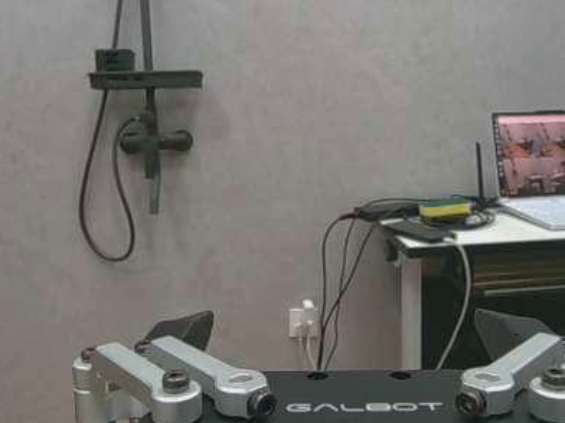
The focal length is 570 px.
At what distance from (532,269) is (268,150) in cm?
76.2

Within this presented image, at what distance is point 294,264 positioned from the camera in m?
1.664

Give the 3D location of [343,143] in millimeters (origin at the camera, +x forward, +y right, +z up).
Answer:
(1611, 177, 196)

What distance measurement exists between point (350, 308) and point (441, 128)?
1.945ft

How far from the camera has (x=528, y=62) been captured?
5.243 feet

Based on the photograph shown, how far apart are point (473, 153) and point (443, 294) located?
1.457 feet

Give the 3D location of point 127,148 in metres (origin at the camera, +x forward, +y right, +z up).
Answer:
(1.528, -0.408, 0.167)

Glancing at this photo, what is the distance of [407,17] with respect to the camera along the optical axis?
61.34 inches

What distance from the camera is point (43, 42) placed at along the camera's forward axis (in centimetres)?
151.7

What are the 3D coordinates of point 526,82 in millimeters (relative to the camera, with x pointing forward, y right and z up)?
(1608, 717, 378)

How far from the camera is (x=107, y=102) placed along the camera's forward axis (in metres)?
1.546

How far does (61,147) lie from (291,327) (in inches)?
32.32

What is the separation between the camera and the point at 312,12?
5.058 feet

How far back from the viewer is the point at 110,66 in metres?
1.427

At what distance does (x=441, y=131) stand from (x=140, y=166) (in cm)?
85.9

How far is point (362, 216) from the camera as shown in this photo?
1.403 meters

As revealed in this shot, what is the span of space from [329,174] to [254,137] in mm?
238

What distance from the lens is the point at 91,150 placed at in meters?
1.568
